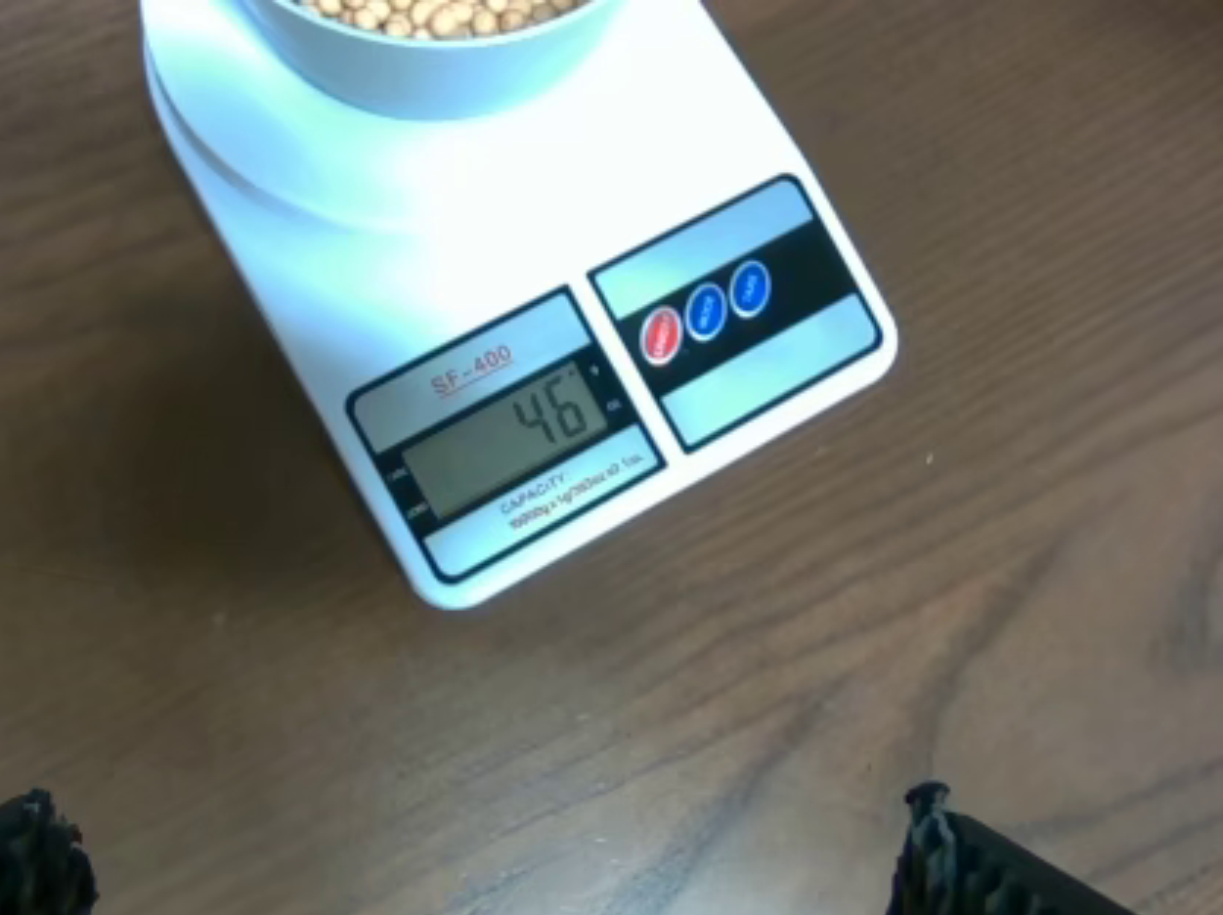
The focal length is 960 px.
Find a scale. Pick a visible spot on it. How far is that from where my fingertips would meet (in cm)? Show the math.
Where the fingertips would meet: at (487, 866), depth ≈ 9.5 cm
Scale: at (558, 280), depth ≈ 25.2 cm
Ahead = object depth - fingertip depth = 25.2 - 9.5 = 15.7 cm
Right of the fingertips ≈ 1.7 cm
Down from the fingertips ≈ -10.0 cm
Straight-line distance = √(ahead² + right² + down²) = √(15.7² + 1.7² + (-10.0)²) = 18.7 cm
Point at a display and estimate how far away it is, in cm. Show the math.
Pixel: (538, 423)
Opposite edges: (419, 484), (591, 394)
Size in pixels = √((591 - 419)² + (484 - 394)²) = 194 px
Actual size ≈ 5.1 cm
Distance = focal length · actual size / size in pixels = 960 · 5.1 / 194 = 25.2 cm
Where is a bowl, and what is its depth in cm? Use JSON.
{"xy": [394, 74], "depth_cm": 20.7}
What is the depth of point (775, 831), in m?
0.252
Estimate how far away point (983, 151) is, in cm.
29.4
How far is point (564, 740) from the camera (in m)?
0.252
